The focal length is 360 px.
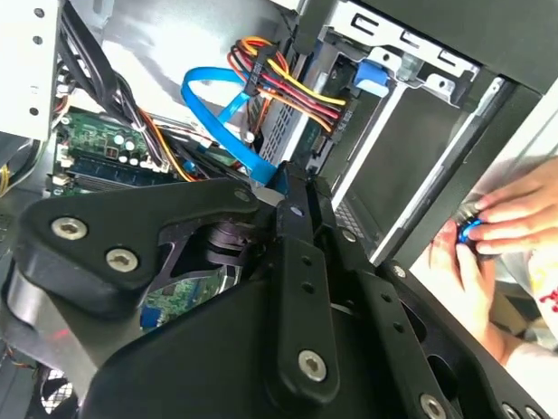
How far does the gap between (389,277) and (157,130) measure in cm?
20.7

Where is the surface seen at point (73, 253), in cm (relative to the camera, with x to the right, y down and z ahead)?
(-3.7, 0.8, 6.4)

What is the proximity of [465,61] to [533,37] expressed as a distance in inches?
1.21

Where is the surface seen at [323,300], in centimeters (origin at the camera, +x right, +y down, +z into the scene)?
(1.0, 2.0, 8.0)

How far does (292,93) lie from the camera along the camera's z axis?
0.17 meters

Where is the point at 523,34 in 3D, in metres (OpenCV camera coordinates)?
(0.111, -0.079, 0.162)

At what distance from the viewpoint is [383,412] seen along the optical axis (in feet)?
0.22

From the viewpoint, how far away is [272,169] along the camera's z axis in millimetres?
160

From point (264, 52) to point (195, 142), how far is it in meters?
0.13

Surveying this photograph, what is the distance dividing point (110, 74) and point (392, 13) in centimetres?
14.4

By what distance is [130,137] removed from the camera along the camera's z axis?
31.2 centimetres

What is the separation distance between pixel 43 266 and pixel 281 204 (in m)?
0.07

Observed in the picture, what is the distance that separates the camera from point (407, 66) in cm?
17.8

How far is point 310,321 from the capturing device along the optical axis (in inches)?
2.83

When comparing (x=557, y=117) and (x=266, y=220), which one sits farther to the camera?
(x=557, y=117)

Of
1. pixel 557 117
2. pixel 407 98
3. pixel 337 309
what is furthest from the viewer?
pixel 557 117

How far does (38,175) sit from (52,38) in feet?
0.76

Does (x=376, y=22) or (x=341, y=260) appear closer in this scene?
(x=341, y=260)

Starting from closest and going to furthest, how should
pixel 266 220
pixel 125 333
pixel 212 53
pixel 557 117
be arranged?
pixel 125 333 < pixel 266 220 < pixel 212 53 < pixel 557 117

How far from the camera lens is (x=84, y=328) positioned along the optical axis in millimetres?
64

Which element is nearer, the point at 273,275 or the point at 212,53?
the point at 273,275

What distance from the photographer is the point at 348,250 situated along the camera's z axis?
4.66 inches

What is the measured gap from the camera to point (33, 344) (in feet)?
0.23
